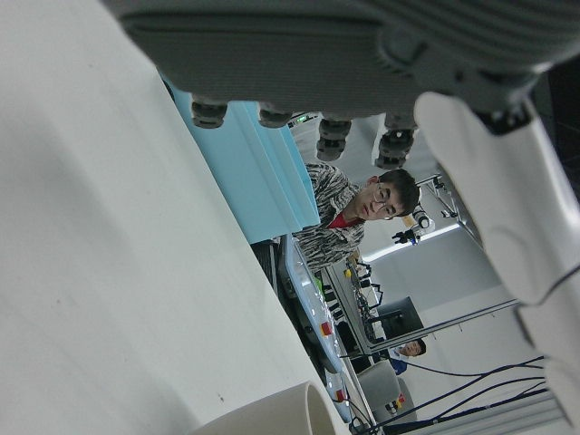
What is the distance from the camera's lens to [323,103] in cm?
9.5

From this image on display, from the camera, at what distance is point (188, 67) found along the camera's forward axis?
0.087 metres

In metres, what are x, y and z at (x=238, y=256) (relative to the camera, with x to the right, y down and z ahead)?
(-0.075, 0.057, 0.597)

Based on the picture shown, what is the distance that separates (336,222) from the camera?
1810 millimetres

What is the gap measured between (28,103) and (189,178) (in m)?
0.249

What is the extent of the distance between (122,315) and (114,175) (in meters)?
0.123

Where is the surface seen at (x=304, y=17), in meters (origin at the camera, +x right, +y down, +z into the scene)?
(0.002, -0.035, 0.074)

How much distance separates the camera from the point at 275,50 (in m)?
0.081

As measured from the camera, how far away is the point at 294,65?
0.276 ft

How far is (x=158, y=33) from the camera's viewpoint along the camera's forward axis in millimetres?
80

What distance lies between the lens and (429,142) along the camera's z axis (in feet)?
0.286

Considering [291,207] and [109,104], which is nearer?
[109,104]

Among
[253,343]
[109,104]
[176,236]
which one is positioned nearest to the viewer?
[109,104]

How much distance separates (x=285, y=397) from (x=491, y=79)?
0.248 metres

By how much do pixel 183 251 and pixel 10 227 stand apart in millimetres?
206

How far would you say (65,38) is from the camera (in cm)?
35.6

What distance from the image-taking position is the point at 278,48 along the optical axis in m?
0.080

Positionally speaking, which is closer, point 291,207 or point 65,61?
point 65,61

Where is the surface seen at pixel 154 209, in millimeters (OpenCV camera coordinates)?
(-130, -6, 399)

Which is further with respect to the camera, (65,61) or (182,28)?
(65,61)

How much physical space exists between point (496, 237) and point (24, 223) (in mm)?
248

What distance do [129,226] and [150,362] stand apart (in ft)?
0.365

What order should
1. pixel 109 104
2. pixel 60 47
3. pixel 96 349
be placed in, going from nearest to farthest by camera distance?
pixel 96 349 → pixel 60 47 → pixel 109 104
